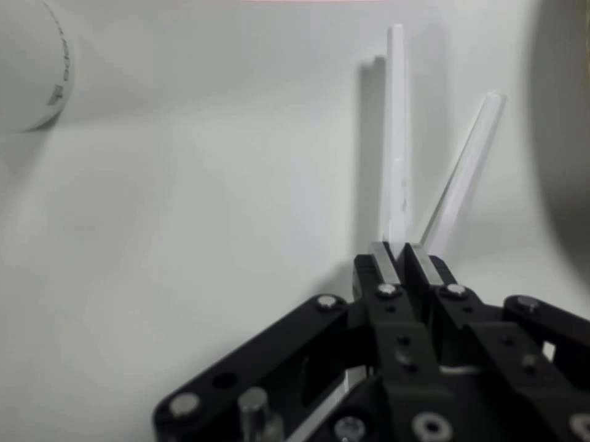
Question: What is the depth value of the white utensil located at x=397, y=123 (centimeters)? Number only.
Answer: 17.9

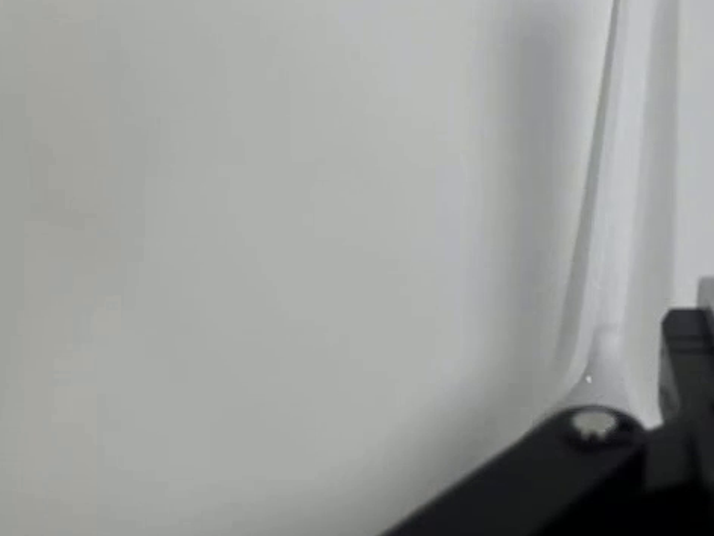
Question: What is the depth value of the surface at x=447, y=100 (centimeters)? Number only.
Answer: 22.4

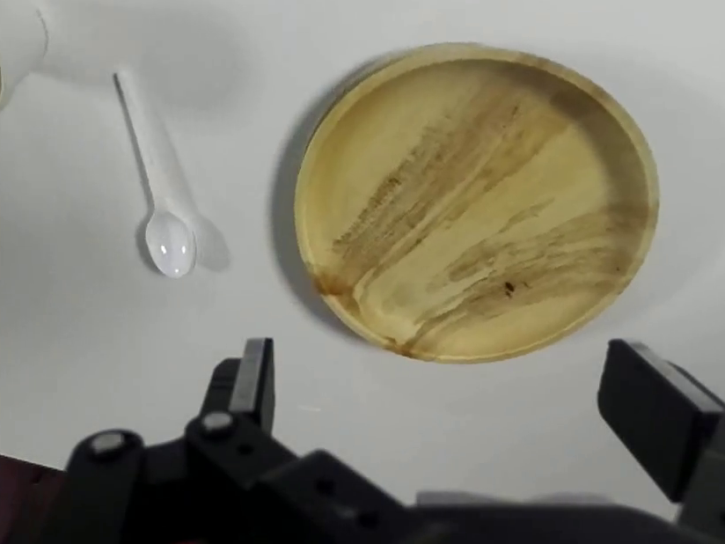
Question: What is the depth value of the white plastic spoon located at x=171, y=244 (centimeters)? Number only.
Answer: 52.0

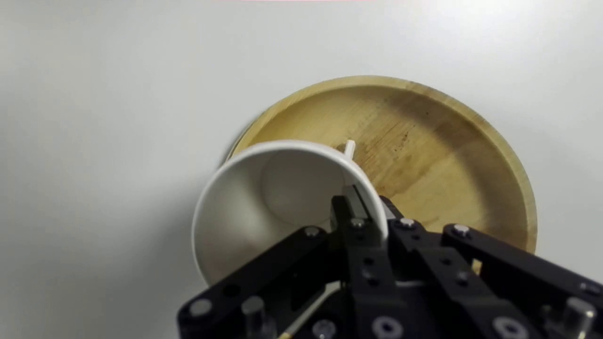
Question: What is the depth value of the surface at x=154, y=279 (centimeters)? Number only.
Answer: 35.7

